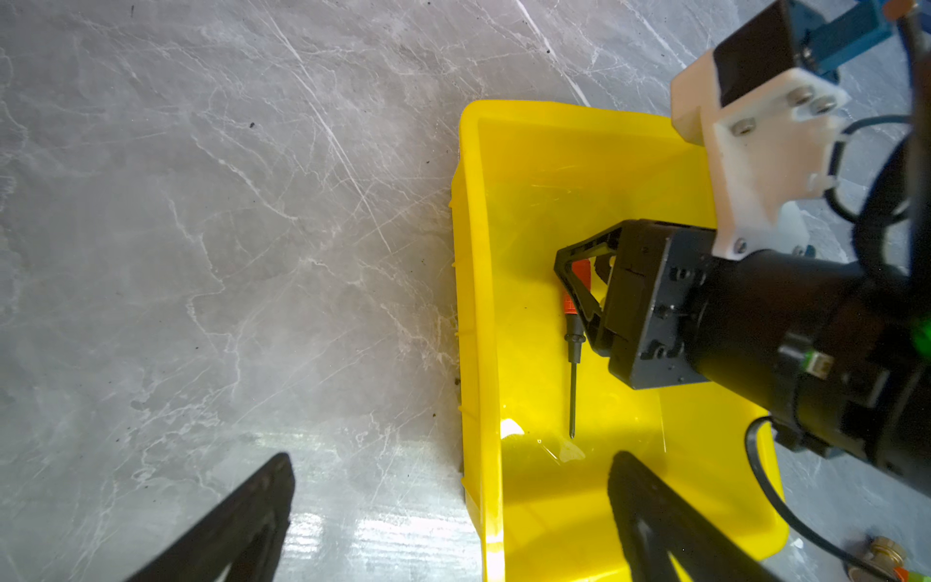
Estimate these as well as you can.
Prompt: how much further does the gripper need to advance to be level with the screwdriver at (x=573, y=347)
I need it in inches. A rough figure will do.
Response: 5 inches forward.

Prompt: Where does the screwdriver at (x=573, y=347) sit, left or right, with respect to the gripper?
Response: Right, I think.

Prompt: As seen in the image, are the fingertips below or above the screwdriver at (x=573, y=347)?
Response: In the image, the fingertips are below the screwdriver at (x=573, y=347).

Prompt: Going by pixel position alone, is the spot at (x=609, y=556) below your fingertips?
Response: Yes.

